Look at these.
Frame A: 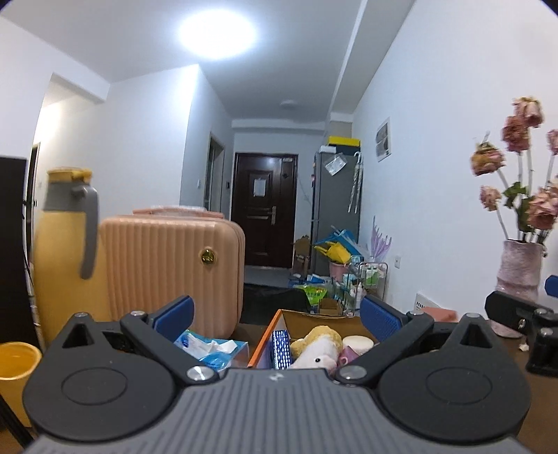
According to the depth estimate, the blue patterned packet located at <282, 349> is 34.3 cm from the camera.
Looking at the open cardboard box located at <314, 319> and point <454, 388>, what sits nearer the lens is point <454, 388>.
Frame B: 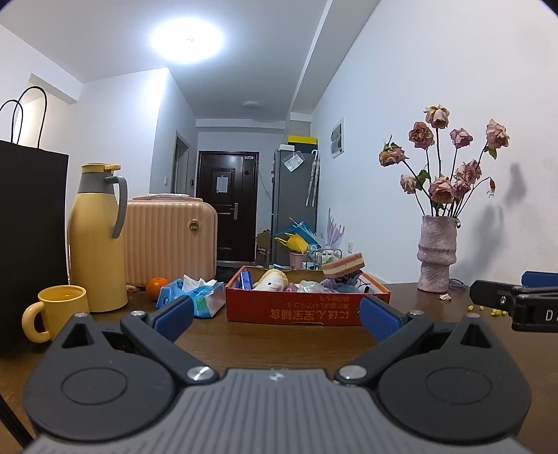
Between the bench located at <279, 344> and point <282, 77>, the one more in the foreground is the bench located at <279, 344>.
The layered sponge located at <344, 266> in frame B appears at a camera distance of 51.7 cm.
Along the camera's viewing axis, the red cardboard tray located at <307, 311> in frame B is 48.5 cm out.
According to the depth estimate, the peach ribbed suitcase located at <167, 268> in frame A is 43.8 cm from the camera.
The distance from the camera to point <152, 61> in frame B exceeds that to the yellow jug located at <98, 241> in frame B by 188.6 cm.
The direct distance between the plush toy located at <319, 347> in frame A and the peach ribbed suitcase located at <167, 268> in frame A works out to 29.2 cm.
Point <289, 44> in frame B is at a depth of 215.0 cm.
